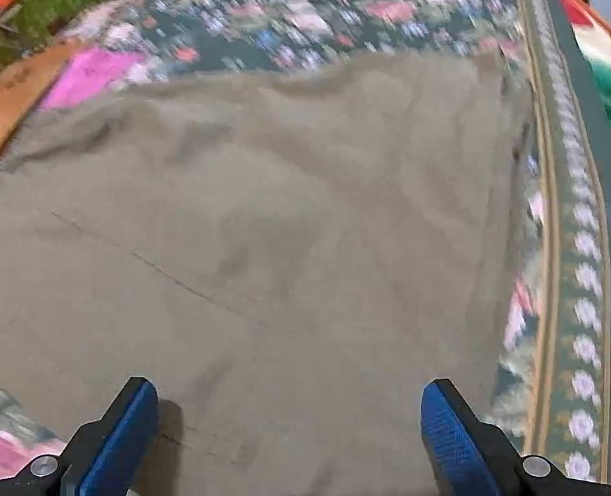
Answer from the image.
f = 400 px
Input: Give me the range from the camera to the spot at column 218, row 303.
Options: 16.1 centimeters | 7.5 centimeters | 3.5 centimeters
Output: 16.1 centimeters
Input: What distance separates the spot at column 207, row 390 from the camera?
Options: 21.3 centimeters | 13.2 centimeters
Output: 13.2 centimeters
Input: Tell me which of the spot at column 101, row 378 and the spot at column 440, row 404 sits nearer to the lens.
Options: the spot at column 101, row 378 | the spot at column 440, row 404
Output: the spot at column 440, row 404
Input: Who's farther from the camera here, the spot at column 225, row 244 or the spot at column 431, row 403?
Options: the spot at column 225, row 244 | the spot at column 431, row 403
Output: the spot at column 225, row 244
Input: How far does the camera sit from the spot at column 75, row 480?
Options: 6.0 centimeters | 10.2 centimeters | 17.5 centimeters
Output: 6.0 centimeters
